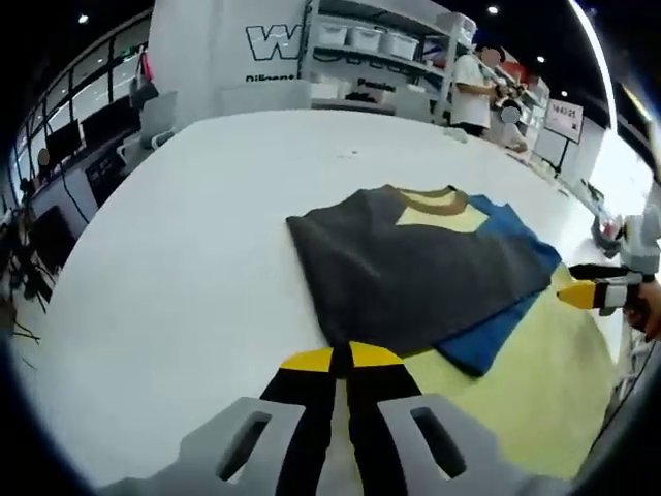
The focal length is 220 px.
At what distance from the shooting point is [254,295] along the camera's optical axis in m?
0.15

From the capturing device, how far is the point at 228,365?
0.11 meters

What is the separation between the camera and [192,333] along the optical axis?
0.390 ft

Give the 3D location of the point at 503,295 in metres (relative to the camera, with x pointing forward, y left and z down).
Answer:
(0.156, -0.155, 0.043)

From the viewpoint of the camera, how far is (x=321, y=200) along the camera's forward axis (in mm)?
247

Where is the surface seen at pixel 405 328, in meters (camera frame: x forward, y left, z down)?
(0.133, -0.046, 0.053)

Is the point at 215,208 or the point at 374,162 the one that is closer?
the point at 215,208

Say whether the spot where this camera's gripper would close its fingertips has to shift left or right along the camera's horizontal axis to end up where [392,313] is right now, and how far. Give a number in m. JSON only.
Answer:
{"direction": "right", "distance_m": 0.041}

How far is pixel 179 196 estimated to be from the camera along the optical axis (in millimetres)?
237

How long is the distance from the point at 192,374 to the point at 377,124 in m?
0.79

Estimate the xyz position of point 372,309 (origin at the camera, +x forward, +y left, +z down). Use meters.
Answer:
(0.141, -0.024, 0.041)

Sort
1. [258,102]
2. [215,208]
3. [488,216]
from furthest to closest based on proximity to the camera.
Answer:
[258,102] → [488,216] → [215,208]

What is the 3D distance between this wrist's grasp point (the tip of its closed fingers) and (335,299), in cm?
2.7

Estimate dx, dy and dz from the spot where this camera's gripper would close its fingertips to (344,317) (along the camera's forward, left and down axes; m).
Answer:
(0.012, -0.008, -0.006)

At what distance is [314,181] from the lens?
0.28m

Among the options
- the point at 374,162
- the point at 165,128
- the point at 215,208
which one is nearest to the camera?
the point at 215,208

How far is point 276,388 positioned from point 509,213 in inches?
15.72

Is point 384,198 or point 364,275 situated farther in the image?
point 384,198

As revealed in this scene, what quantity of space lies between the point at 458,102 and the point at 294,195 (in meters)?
1.62

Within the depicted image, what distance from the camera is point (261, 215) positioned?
0.713ft

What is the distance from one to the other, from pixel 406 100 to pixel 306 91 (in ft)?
4.90

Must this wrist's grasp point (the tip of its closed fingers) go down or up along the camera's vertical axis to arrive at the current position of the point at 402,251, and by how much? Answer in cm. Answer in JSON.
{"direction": "up", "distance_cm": 4.8}

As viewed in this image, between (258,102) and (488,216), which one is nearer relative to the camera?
(488,216)

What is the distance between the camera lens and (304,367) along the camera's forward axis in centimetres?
8.4

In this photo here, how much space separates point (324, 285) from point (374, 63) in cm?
295.5

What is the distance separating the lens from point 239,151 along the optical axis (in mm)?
362

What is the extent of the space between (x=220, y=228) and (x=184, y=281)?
6.9cm
